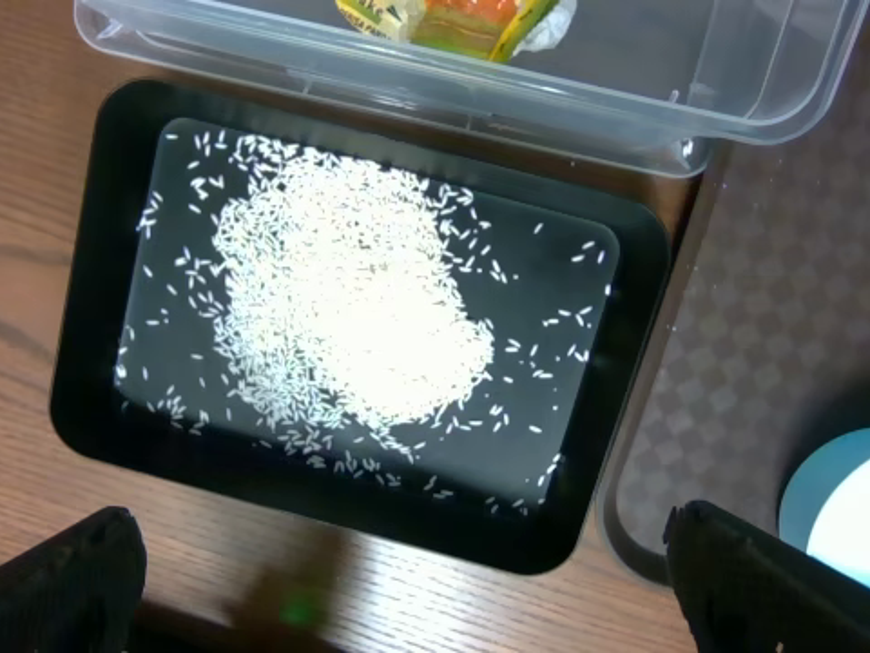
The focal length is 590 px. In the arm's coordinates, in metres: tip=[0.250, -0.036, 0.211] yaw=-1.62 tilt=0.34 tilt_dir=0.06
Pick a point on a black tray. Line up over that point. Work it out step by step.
Black tray: at (522, 543)
Where the gripper would land: (414, 340)
Error right in the image ~ 0.060 m
Error up in the image ~ -0.109 m
Image right, in the arm's axes = (cos(yaw), sin(yaw)) = (cos(-1.62), sin(-1.62)) = (-0.049, -0.999)
Image up, in the arm's axes = (-sin(yaw), cos(yaw)) = (0.999, -0.049)
Move = error right * image right + error up * image up = 0.060 * (-0.049, -0.999) + (-0.109) * (0.999, -0.049) = (-0.112, -0.055) m
New position = tip + move = (0.250, -0.036) + (-0.112, -0.055) = (0.138, -0.091) m
Length of the move = sqrt((-0.112)**2 + (-0.055)**2) = 0.125 m
Lined up already (within 0.02 m)? 0.125 >= 0.02, so no
